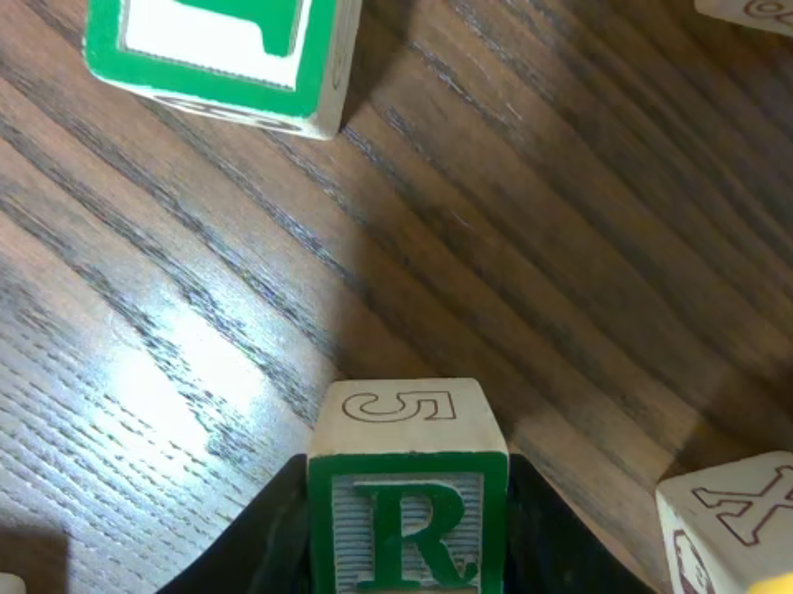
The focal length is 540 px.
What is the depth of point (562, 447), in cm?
11.1
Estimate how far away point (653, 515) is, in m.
0.12
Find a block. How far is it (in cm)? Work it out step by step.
Pixel: (407, 456)
Endpoints: (308, 486), (506, 486)
Apparent span = 506 − 308 = 198 px
Physical span ≈ 2.9 cm
Distance = focal length × physical span ÷ apparent span = 540 × 2.9 ÷ 198 = 7.9 cm
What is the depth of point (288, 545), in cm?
7.3
